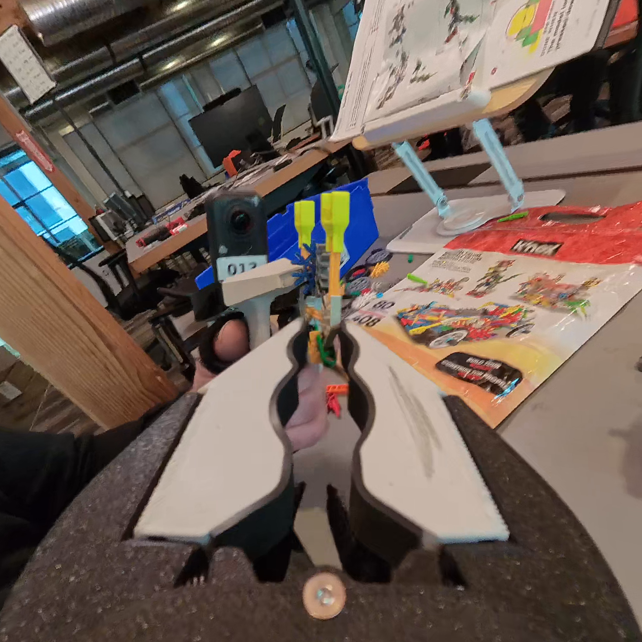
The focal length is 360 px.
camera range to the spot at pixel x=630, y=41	1.459 m
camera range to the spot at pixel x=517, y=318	0.341 m
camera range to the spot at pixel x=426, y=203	0.743 m
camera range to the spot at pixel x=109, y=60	5.253 m
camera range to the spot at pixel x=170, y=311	0.761 m
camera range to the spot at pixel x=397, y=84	0.535 m
